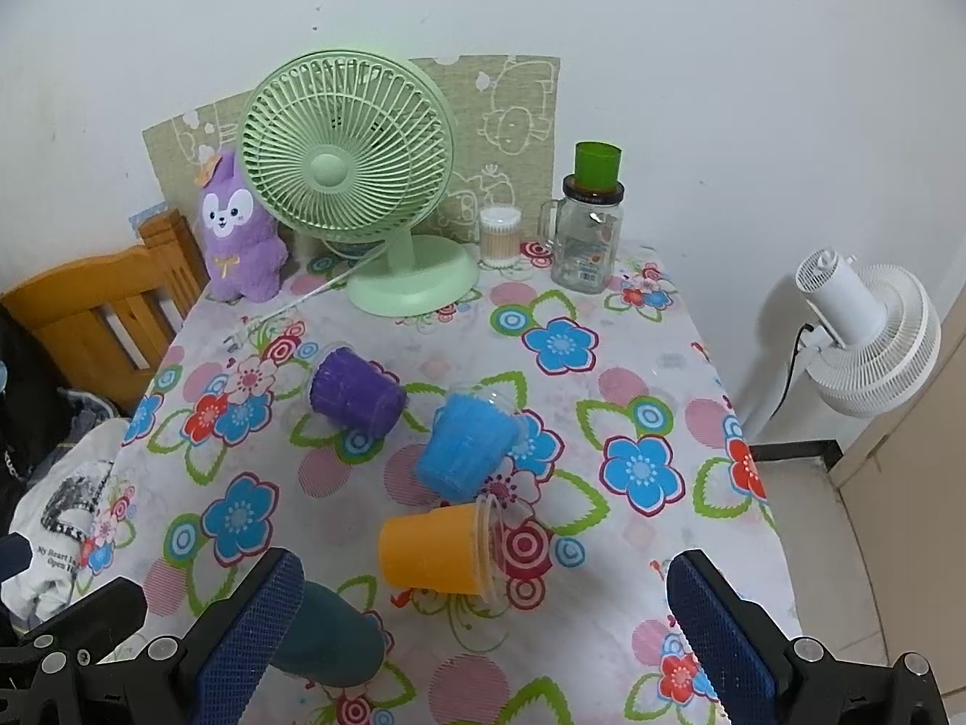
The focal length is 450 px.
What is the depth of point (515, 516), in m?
0.37
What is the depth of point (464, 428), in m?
0.35
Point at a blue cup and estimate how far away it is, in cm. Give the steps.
Pixel: (473, 432)
Edges: (434, 422), (497, 467)
Apparent size = √((497 − 434)² + (467 − 422)²) = 77 px
Real size ≈ 6.2 cm
Depth = focal length × real size / apparent size = 450 × 6.2 / 77 = 36.2 cm
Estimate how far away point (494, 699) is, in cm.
28.0
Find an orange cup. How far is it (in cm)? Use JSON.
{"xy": [445, 547], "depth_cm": 29.1}
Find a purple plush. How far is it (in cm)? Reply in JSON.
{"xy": [240, 233], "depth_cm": 49.6}
